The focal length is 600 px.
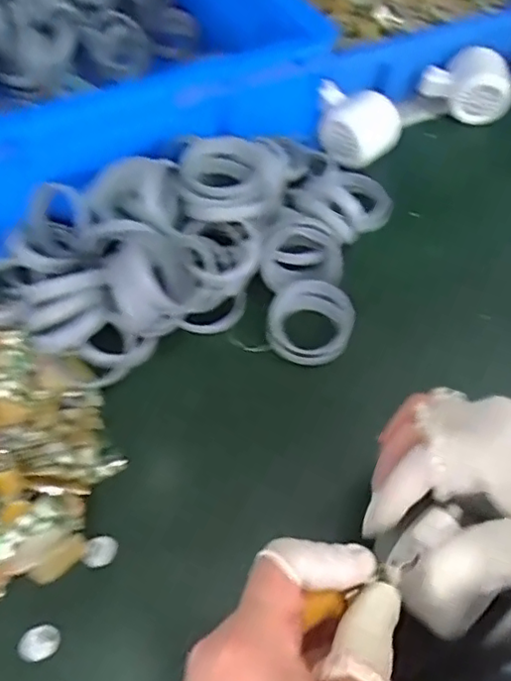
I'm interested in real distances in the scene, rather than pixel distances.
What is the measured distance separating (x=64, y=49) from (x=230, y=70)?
259 mm

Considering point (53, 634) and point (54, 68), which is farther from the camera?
point (54, 68)

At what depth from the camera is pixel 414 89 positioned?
605 mm

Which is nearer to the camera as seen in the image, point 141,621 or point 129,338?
point 141,621

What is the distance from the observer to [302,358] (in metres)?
0.440

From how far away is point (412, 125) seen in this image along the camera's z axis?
62.2 cm

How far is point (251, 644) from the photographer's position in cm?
21.0

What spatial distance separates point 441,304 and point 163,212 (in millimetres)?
265

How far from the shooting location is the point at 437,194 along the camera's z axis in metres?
0.566

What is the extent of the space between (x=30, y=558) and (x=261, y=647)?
0.203 m

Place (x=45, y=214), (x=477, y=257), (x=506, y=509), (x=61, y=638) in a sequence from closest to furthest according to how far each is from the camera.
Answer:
(x=506, y=509) → (x=61, y=638) → (x=45, y=214) → (x=477, y=257)

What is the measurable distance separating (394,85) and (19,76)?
383 millimetres

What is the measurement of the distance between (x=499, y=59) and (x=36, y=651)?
2.060ft

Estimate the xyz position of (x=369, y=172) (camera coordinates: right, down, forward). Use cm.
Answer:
(10.5, -15.4, 54.4)

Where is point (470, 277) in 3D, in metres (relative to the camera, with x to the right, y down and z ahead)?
(0.197, -0.058, 0.541)

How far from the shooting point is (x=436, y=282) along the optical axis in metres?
0.542

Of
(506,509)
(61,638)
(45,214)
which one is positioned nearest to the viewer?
(506,509)

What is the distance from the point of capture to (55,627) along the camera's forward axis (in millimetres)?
346

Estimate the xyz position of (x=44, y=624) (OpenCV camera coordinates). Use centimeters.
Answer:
(-11.9, 16.1, 34.6)

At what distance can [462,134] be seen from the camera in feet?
2.047

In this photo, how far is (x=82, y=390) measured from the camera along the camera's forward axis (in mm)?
415

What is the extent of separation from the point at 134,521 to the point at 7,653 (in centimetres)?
9.4

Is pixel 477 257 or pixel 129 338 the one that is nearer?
pixel 129 338
